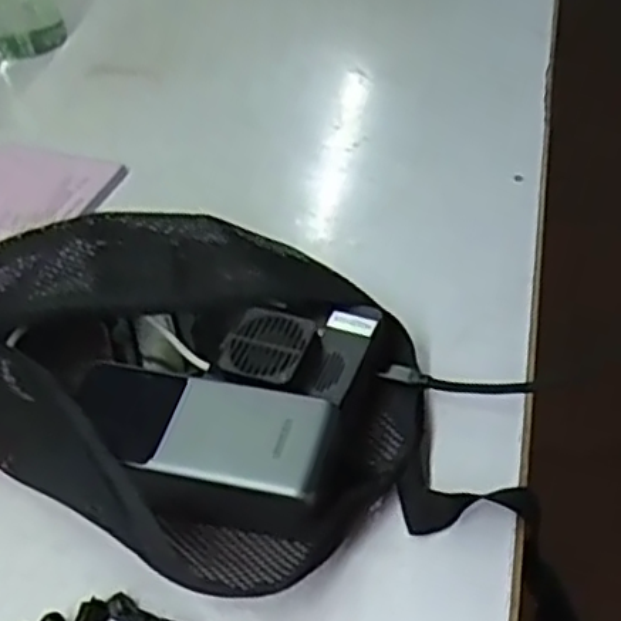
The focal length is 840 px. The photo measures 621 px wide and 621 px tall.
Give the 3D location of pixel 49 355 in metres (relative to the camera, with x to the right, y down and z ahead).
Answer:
(-0.135, 0.025, 0.460)

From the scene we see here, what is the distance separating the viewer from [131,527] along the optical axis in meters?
0.373

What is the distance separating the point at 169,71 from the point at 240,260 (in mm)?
323

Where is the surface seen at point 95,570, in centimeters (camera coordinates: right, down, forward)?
(-9.9, 12.3, 40.5)

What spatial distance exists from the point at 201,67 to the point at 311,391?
16.84 inches

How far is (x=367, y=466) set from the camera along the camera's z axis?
43.3 cm

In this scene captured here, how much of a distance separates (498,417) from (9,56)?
563 millimetres

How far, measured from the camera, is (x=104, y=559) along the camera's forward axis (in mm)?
408

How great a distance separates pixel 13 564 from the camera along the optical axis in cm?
41.4

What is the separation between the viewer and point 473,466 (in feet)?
1.381

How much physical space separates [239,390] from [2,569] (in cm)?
14.0

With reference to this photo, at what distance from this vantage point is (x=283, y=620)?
0.377 metres

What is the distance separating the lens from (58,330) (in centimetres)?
45.7

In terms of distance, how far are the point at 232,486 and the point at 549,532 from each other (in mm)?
848

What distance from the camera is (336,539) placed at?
0.387 meters

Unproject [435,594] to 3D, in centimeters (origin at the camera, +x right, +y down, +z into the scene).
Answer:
(5.7, 12.9, 37.4)

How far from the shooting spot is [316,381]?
429 millimetres
